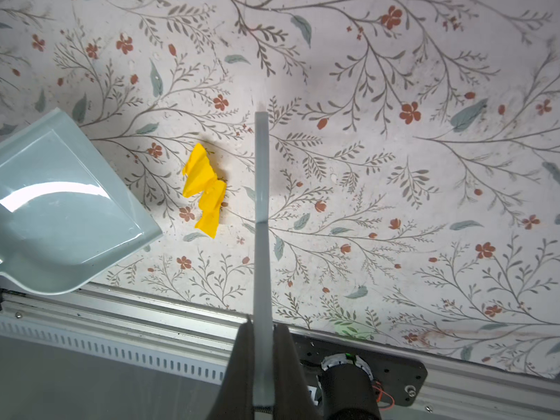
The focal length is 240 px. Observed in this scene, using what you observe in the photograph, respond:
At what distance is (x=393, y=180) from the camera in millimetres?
245

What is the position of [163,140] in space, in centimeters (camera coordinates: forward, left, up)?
(24.3, 12.6, 7.0)

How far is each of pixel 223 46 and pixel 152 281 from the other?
0.28 m

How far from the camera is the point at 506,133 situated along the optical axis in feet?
0.74

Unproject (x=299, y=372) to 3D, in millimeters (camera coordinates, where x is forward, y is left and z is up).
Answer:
(70, -5, -44)

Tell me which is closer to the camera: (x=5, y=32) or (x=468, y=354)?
(x=5, y=32)

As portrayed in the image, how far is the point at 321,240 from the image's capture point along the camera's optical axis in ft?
0.89

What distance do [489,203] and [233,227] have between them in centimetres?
26.5

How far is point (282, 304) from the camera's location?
0.30 metres

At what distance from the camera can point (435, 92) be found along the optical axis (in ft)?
0.71

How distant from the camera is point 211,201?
0.809 ft

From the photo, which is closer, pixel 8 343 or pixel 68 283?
pixel 68 283

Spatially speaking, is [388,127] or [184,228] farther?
[184,228]

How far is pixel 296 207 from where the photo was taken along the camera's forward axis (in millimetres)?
260

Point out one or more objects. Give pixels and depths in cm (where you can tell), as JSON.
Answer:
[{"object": "pale blue-grey dustpan", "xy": [36, 207], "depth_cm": 19.1}, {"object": "metal rail", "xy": [149, 319], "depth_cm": 32.6}, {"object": "pale brush", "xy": [261, 218]}]

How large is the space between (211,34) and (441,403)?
0.50 m

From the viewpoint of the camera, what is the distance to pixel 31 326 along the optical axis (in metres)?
0.34

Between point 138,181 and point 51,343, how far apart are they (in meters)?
0.32
